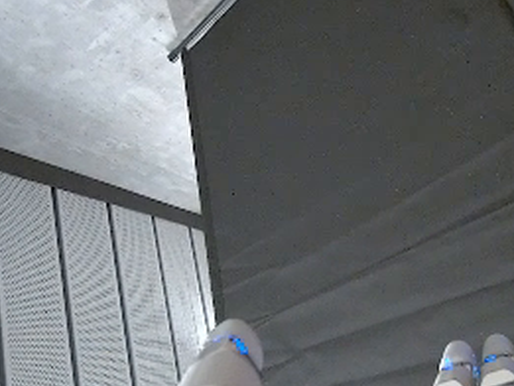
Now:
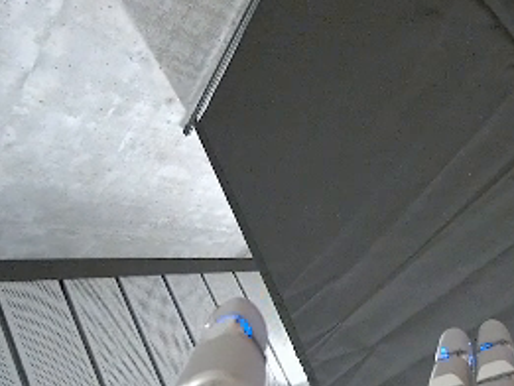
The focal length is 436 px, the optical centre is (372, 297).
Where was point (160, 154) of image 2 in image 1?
[136, 71]
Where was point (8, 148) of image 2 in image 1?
out of view
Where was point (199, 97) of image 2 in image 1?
[195, 25]
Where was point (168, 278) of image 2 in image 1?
[113, 209]
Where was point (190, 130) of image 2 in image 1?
[175, 57]
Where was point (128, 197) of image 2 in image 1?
[89, 106]
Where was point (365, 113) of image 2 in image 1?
[362, 99]
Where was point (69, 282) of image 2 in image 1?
out of view
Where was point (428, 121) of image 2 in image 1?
[425, 129]
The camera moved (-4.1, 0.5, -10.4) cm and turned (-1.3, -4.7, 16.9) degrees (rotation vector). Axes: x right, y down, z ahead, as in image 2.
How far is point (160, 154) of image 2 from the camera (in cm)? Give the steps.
In image 1: (136, 71)
Lens distortion: small, but non-square pixels can throw off triangulation
Depth ≈ 142.4 cm
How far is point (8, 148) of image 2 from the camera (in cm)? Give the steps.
In image 1: out of view, so can't triangulate
Depth ≈ 112.8 cm
